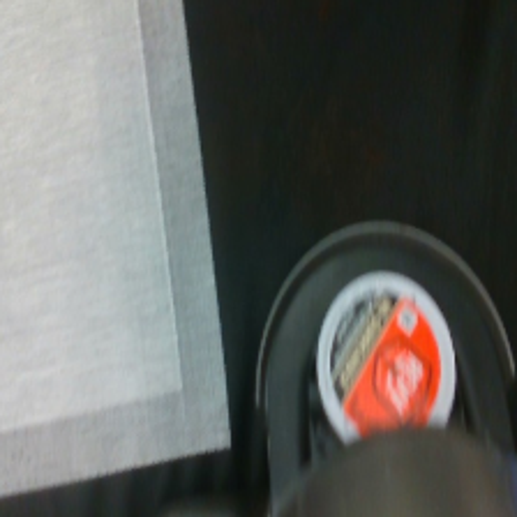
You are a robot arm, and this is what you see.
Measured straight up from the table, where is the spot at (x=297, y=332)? 18 mm.
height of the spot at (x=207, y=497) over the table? 20 mm.
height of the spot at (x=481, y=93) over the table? 0 mm.
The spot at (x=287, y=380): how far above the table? 21 mm.
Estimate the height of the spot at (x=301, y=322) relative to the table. 18 mm.
